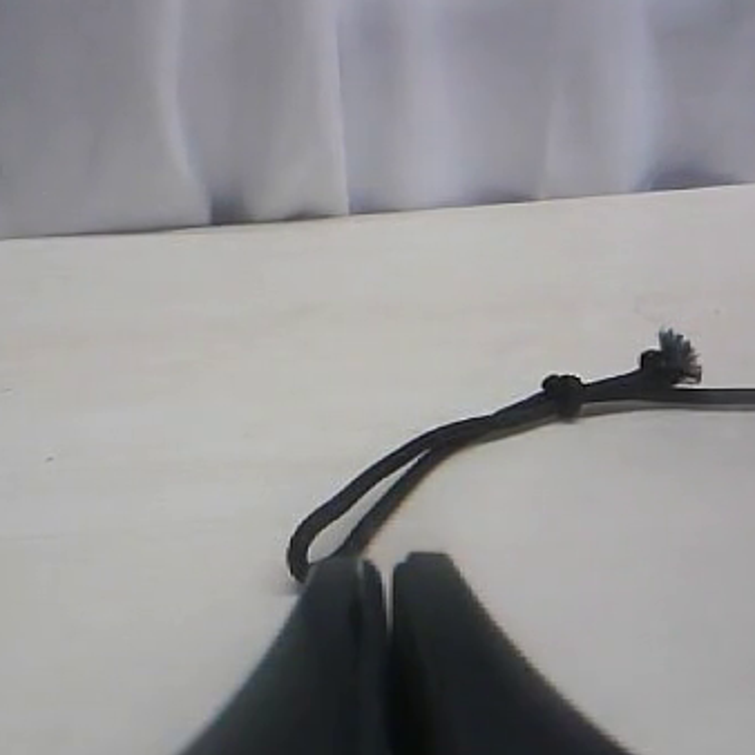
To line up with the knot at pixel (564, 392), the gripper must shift right.
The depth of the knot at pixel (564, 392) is 490 millimeters.
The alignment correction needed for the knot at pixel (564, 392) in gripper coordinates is 81 millimeters right and 100 millimeters down.
